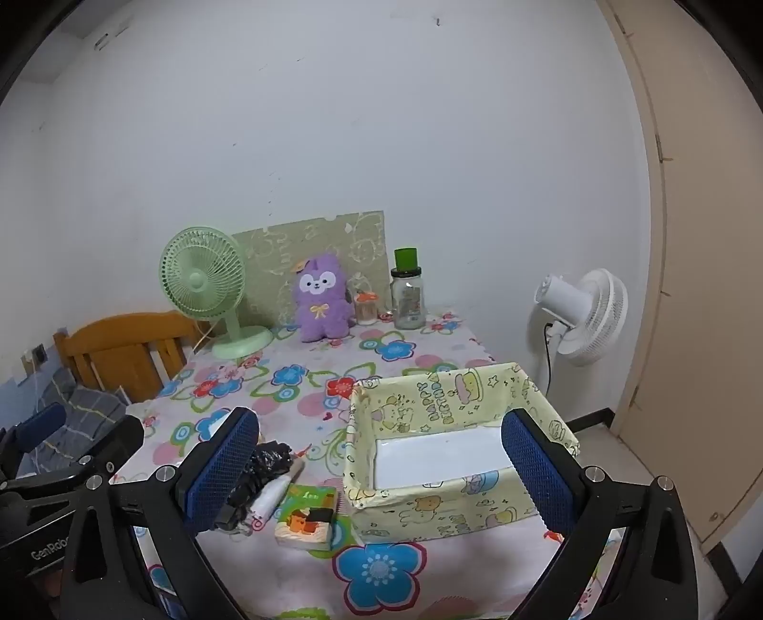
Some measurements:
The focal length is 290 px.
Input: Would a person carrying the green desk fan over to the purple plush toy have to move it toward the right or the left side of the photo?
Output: Right.
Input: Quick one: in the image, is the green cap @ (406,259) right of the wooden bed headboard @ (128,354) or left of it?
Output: Right.
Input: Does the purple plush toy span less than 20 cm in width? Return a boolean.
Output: True
